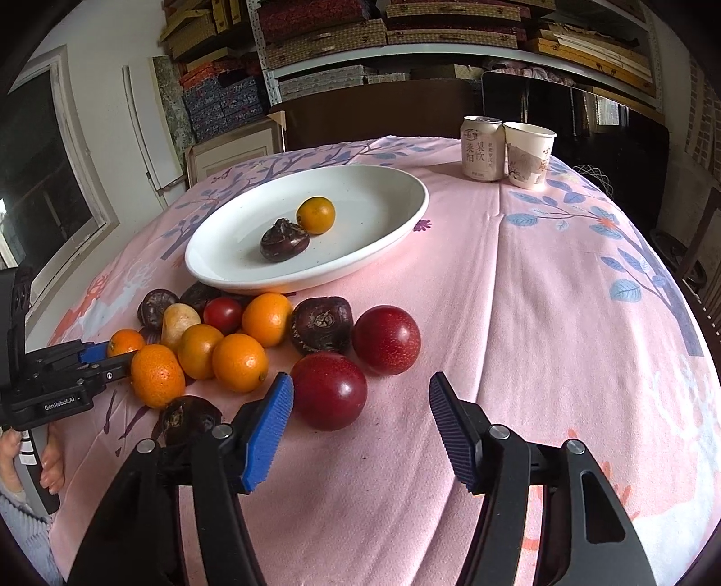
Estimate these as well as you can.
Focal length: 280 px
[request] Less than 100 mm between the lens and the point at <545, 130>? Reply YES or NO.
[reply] NO
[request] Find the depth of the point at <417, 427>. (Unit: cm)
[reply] I'd estimate 13.2 cm.
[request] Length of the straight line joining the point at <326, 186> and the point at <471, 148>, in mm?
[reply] Estimated: 206 mm.
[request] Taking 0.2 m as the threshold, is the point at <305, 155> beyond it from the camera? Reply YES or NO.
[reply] YES
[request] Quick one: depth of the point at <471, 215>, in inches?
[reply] Looks like 10.6 in.
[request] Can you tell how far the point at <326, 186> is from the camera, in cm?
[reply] It's 35.2 cm away.
